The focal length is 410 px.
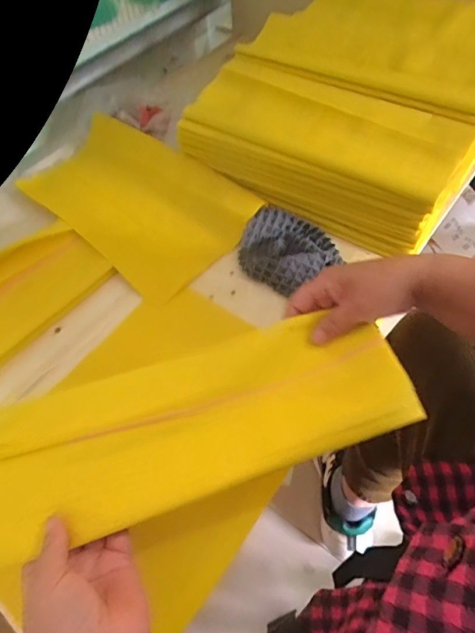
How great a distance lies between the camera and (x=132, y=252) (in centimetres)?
60.3

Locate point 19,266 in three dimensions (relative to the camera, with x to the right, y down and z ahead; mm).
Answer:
(-302, -69, 569)

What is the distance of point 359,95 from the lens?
0.544 m

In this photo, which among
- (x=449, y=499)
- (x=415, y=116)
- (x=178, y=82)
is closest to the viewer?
(x=449, y=499)

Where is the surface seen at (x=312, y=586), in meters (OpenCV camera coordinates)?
(0.128, 0.459, 0.696)

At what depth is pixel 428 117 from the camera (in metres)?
0.503

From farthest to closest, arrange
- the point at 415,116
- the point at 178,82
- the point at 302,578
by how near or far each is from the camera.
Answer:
1. the point at 178,82
2. the point at 302,578
3. the point at 415,116

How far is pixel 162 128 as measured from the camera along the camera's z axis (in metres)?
0.705

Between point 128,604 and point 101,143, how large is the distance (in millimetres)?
657

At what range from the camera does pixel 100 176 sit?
0.665 metres

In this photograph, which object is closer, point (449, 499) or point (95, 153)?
point (449, 499)

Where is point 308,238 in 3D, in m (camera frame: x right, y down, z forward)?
(0.099, -0.109, 0.571)

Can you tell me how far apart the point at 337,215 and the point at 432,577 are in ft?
1.445

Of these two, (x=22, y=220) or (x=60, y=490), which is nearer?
(x=60, y=490)

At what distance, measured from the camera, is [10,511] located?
314mm

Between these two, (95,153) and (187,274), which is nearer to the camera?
(187,274)

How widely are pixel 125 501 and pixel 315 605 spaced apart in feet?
0.612

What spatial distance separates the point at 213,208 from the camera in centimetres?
60.1

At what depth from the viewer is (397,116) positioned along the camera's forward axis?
1.669ft

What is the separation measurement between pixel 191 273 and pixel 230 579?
1.768 ft

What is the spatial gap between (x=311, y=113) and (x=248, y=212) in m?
0.152

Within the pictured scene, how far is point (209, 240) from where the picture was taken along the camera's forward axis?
0.590 metres

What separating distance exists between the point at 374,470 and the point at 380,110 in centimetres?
48.6
